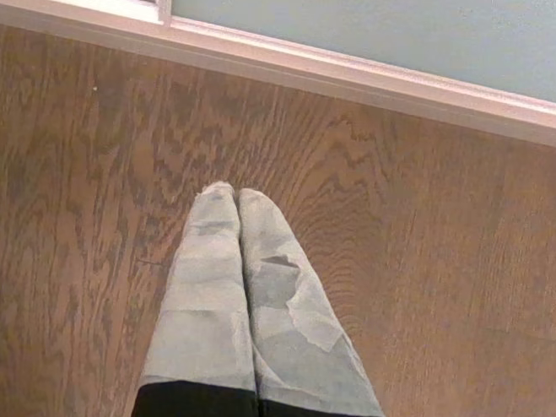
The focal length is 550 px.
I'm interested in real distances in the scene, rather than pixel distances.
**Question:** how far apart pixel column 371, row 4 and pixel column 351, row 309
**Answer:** About 30.6 centimeters apart.

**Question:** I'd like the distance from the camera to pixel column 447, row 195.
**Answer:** Depth: 63.0 centimeters.

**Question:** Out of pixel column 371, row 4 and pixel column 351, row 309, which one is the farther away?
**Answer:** Farther: pixel column 351, row 309

